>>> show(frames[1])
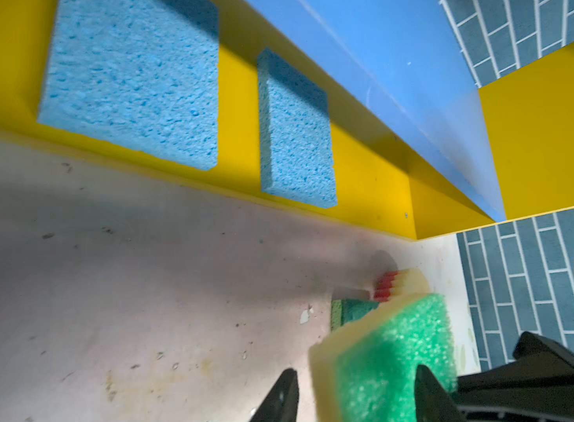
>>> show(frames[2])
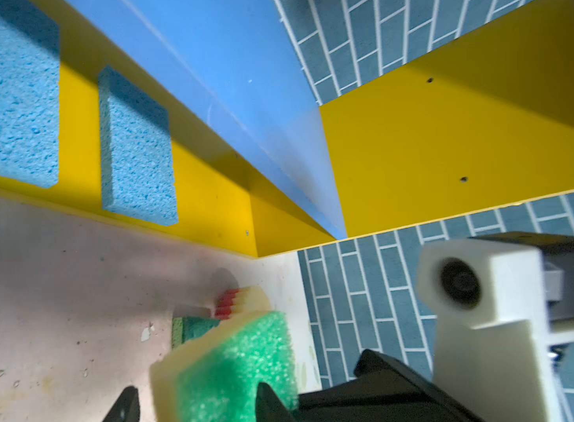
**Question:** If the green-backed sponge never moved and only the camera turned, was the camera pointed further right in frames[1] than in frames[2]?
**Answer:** no

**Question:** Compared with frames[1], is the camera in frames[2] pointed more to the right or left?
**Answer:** right

